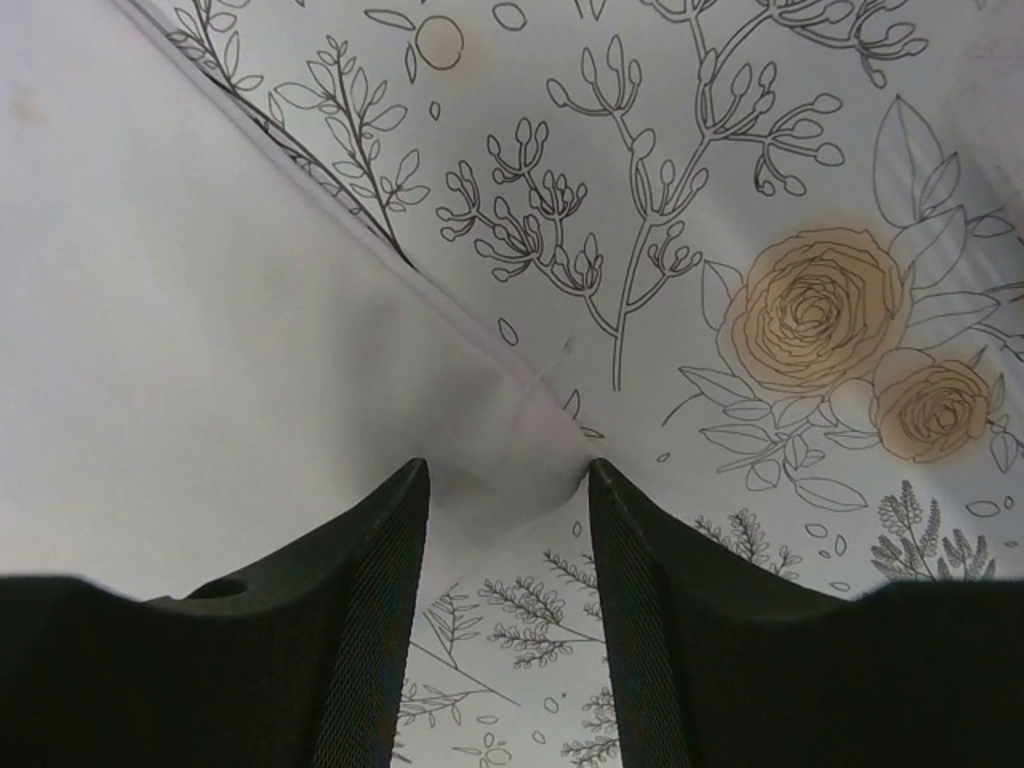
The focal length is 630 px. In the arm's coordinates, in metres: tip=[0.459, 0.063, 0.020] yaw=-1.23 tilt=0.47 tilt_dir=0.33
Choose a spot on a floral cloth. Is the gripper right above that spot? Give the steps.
Floral cloth: pixel (770, 194)
Where the gripper would land: (506, 458)
Gap right in the picture ≈ 0.054 m
Gap up in the picture ≈ 0.063 m
Picture right, in the arm's axes = (cos(yaw), sin(yaw)) = (cos(-1.23), sin(-1.23)) = (0.334, -0.942)
Picture up, in the arm's axes = (-sin(yaw), cos(yaw)) = (0.942, 0.334)
Move = gap right · picture right + gap up · picture up = 0.054 · (0.334, -0.942) + 0.063 · (0.942, 0.334) = (0.077, -0.030) m
New position = tip + move = (0.459, 0.063) + (0.077, -0.030) = (0.536, 0.033) m
Length of the move = √(0.077² + (-0.030)²) = 0.083 m
Lined up (within 0.02 m)? 0.083 ≥ 0.02, so no
